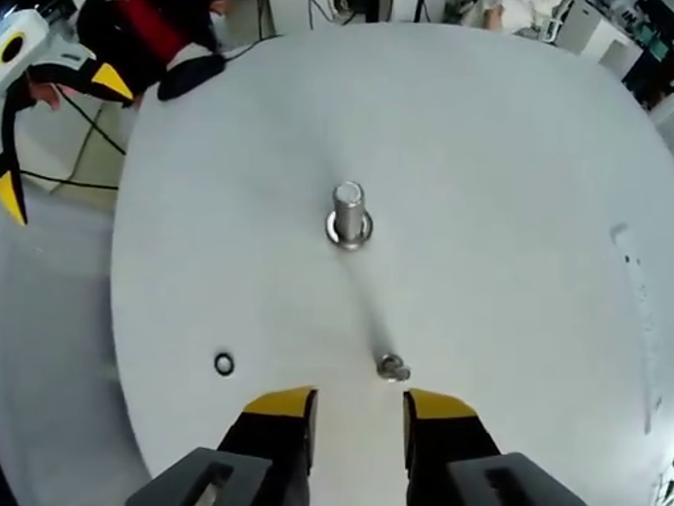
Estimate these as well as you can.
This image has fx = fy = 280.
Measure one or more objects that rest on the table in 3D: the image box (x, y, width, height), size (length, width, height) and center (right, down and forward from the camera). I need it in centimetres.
- silver metal bolt: [326, 181, 46, 69]; [3.3, 2.5, 6.7]; [0.7, -2.2, 19.5] cm

